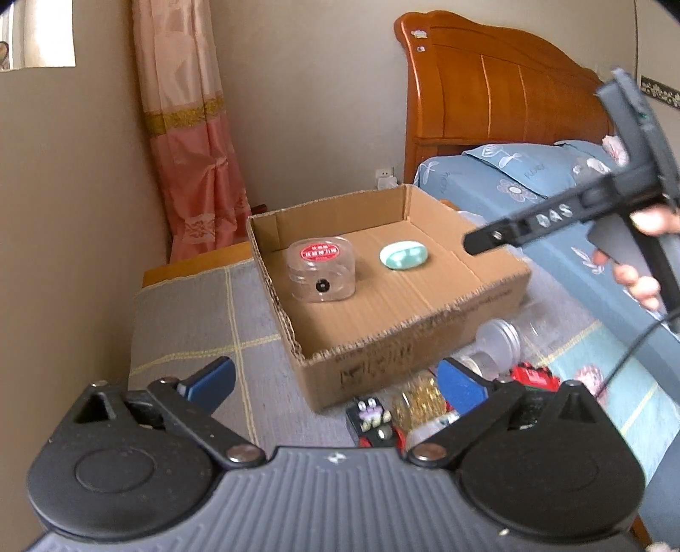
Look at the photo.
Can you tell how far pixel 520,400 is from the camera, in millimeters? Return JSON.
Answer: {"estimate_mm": 80}
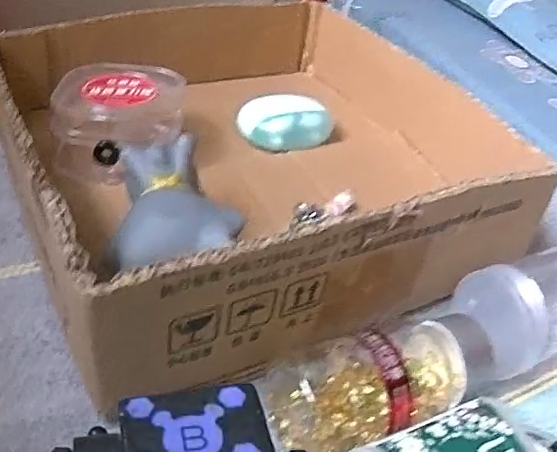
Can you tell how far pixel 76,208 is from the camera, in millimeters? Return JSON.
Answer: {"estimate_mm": 302}
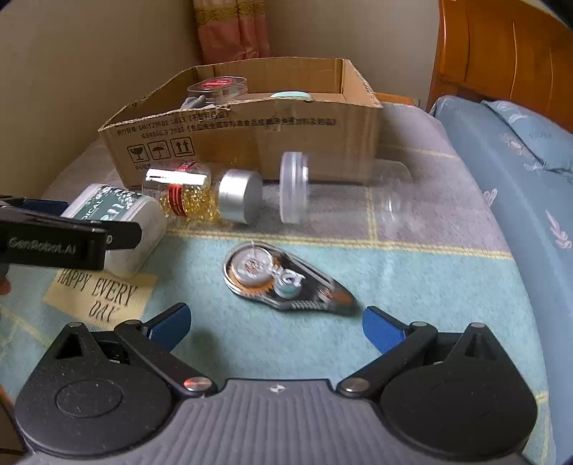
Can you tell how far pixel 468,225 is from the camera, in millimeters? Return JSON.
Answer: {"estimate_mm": 192}
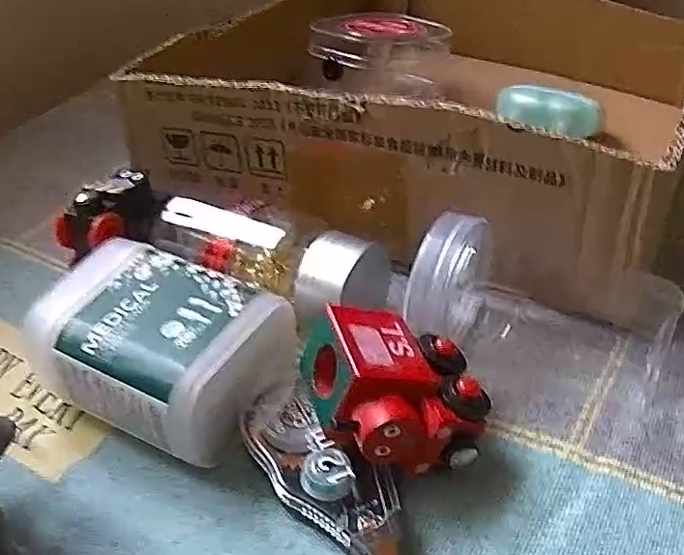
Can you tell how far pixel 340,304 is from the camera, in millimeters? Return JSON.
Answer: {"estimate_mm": 252}
